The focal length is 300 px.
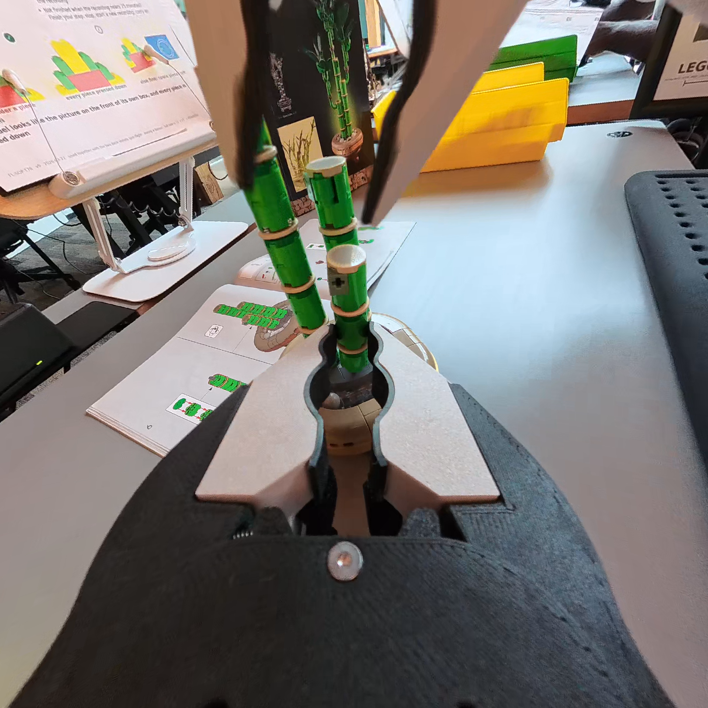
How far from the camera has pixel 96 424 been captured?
250 millimetres

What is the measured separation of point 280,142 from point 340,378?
421mm

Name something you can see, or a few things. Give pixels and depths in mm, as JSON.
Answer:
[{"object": "tan round pot", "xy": [346, 425], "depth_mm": 152}, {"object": "instruction sheet", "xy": [88, 76], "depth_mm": 303}, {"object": "open instruction booklet", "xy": [184, 367], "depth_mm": 281}, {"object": "black perforated mat", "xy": [670, 249], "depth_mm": 257}]

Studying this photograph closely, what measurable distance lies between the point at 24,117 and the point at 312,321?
35.7 cm

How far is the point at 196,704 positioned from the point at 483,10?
0.402 feet

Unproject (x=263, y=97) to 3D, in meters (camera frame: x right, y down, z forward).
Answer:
(-0.022, -0.063, 0.072)

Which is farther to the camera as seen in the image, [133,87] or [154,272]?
[154,272]

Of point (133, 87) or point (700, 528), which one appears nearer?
point (700, 528)

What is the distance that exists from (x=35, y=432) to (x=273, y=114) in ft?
1.49

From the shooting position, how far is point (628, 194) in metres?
0.35

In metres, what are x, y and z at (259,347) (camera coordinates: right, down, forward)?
(-0.090, -0.006, 0.280)

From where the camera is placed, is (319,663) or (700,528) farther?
(700,528)

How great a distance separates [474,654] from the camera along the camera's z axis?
0.133 feet

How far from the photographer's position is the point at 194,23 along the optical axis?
0.201 ft

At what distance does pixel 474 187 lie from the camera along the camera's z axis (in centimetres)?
46.4

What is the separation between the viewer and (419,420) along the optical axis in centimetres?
8.2

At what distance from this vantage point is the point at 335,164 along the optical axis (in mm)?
112

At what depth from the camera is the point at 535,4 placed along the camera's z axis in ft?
2.36
